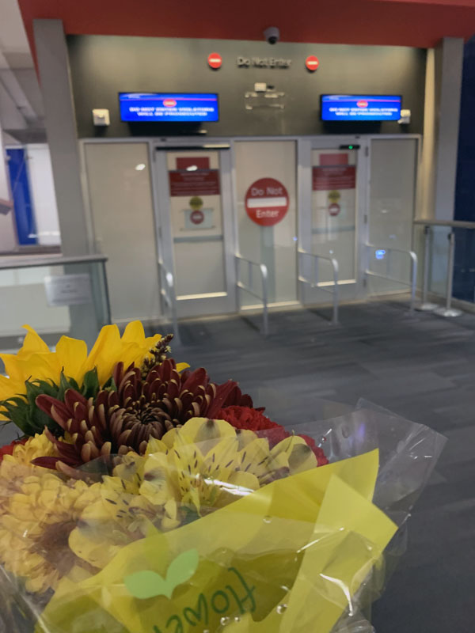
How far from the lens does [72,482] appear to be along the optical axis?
21.6 inches

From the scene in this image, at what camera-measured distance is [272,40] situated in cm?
483

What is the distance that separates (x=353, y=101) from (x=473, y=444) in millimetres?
4373

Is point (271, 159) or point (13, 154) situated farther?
point (13, 154)

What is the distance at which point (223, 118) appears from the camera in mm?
5457

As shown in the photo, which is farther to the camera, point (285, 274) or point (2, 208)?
point (2, 208)

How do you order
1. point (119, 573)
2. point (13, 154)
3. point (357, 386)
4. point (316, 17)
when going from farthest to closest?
point (13, 154), point (316, 17), point (357, 386), point (119, 573)

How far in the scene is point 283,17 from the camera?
4613 millimetres

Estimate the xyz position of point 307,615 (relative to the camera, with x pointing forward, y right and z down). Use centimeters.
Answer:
(51, 7, 32)

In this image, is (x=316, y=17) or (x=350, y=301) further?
(x=350, y=301)

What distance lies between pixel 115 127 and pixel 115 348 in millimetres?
4995

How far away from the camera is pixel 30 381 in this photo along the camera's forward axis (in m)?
0.70

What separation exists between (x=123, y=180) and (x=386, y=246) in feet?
11.6

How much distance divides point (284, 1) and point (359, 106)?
1734 mm

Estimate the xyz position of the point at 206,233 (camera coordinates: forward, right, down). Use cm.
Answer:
(575, -38, -100)

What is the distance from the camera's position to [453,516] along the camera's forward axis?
2.20m

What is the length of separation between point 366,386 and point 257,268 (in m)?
2.63

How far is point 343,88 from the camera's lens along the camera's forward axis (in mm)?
5750

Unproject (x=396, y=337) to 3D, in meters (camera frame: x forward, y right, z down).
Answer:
(4.88, 1.62, 0.21)

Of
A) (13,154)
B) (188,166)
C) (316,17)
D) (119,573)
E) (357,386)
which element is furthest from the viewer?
(13,154)

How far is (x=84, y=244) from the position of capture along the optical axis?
5184 millimetres

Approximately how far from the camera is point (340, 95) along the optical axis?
18.5ft

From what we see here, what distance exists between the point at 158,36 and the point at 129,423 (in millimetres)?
5214
